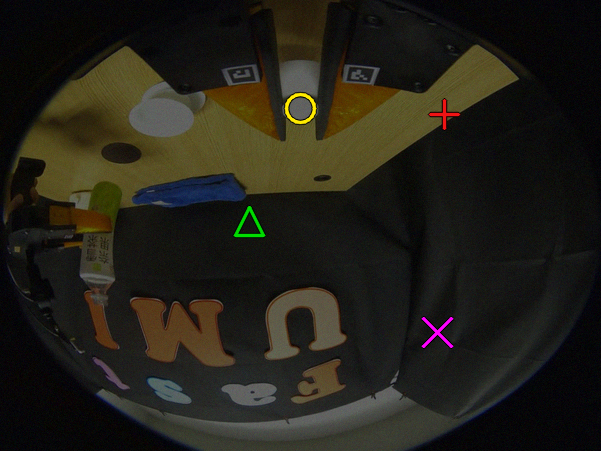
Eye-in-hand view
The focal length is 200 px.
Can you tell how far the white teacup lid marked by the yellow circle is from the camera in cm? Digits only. 10.1
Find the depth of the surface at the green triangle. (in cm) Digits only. 71.2
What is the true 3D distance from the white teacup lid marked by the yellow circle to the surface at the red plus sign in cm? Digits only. 33.1
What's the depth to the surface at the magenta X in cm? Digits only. 53.4
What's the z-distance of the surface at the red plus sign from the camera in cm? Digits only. 24.1
